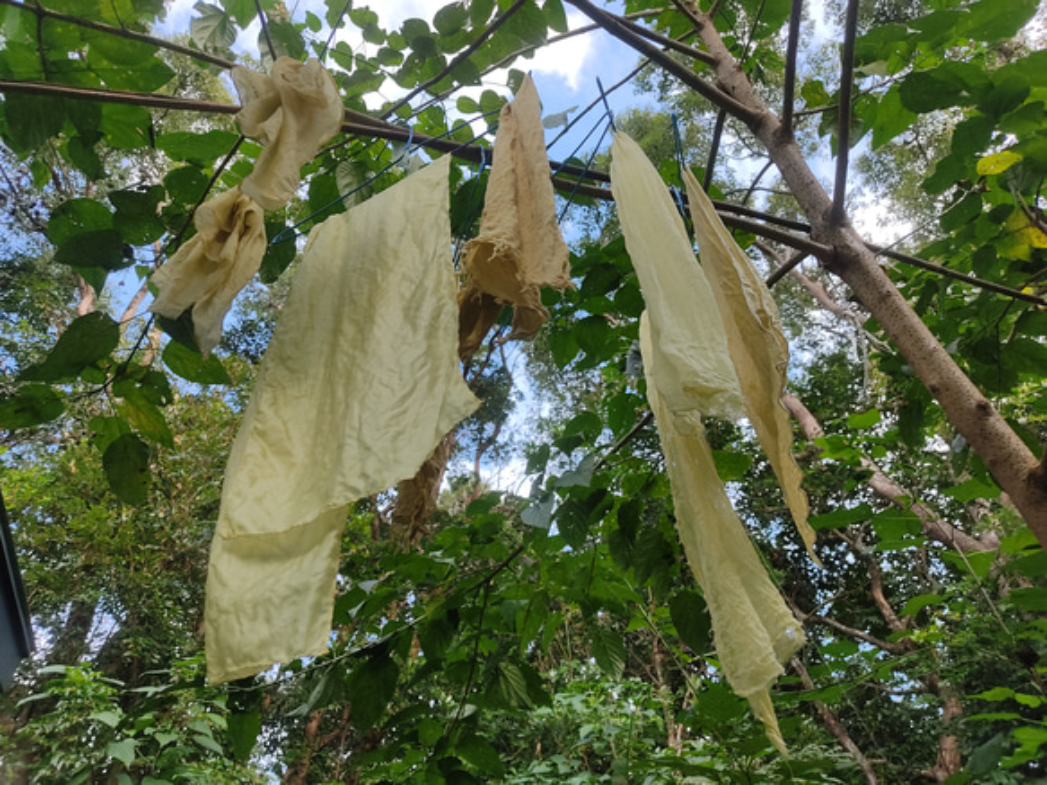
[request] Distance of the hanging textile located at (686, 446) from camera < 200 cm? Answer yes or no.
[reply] Yes
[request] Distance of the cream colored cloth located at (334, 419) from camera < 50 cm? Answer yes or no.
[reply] No
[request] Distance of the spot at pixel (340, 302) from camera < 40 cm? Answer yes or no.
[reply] No
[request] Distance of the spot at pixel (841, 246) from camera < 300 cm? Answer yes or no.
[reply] Yes
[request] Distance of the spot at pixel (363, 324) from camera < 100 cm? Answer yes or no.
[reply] Yes
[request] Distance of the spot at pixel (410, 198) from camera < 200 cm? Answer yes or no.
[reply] Yes
